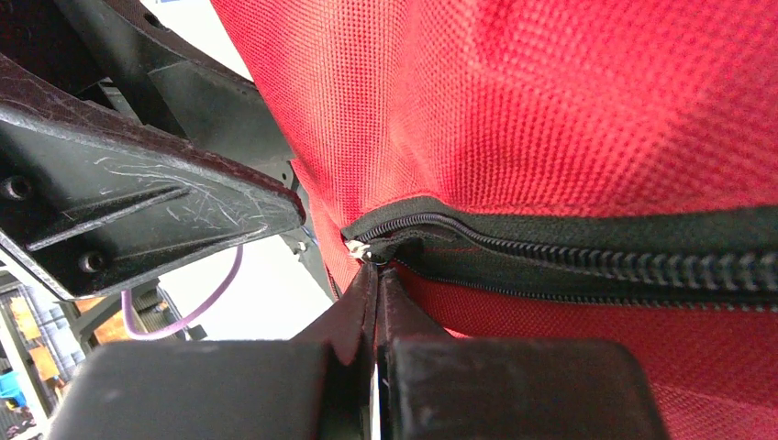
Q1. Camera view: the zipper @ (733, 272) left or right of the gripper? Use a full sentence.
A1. For alignment with the zipper @ (733, 272), the direction of travel is right.

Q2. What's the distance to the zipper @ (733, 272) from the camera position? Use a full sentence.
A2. The zipper @ (733, 272) appears at a camera distance of 2.8 inches.

